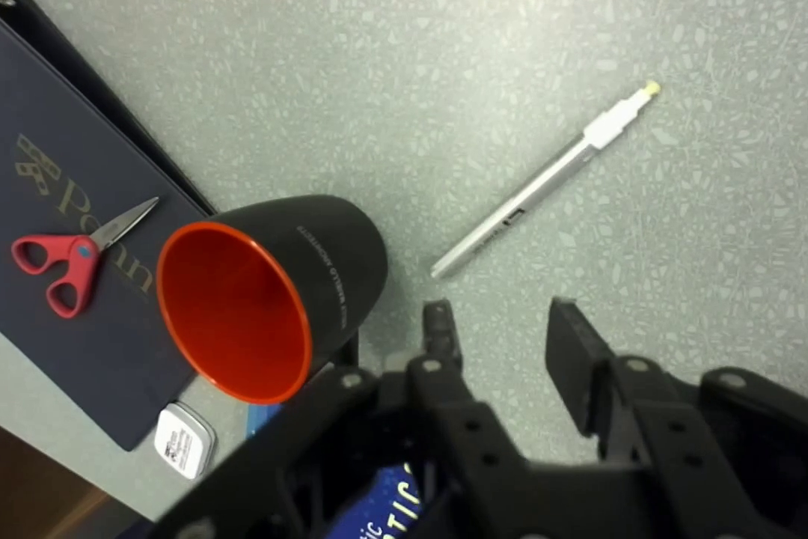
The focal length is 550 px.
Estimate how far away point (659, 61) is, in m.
0.203
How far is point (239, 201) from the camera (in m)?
0.334
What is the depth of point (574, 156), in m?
0.230
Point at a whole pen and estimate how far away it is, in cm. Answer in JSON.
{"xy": [605, 128], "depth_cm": 22.0}
